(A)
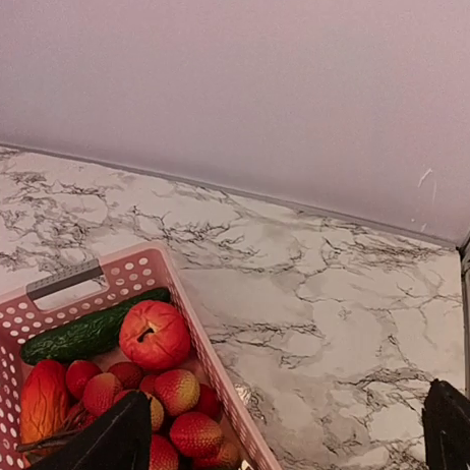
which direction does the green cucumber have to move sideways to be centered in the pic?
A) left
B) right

B

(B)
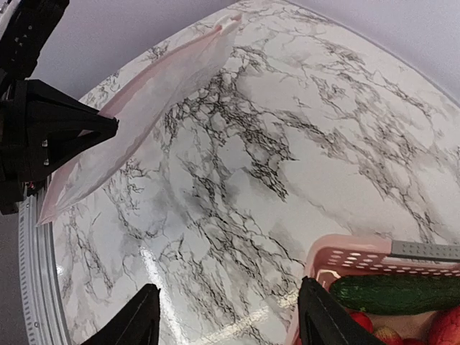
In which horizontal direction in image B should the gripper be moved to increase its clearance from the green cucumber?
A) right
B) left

B

